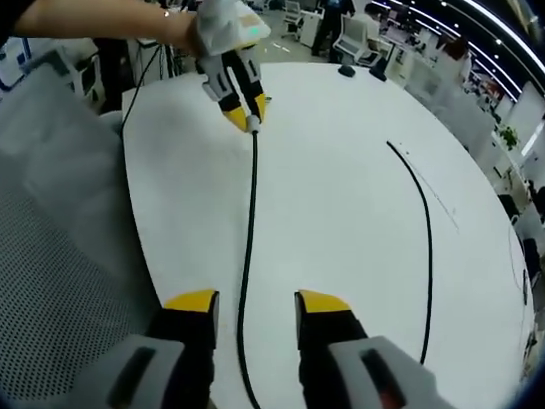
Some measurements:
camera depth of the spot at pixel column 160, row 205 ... 26.4 centimetres
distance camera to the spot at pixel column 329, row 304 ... 9.1 centimetres
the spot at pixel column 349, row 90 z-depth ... 58.2 centimetres
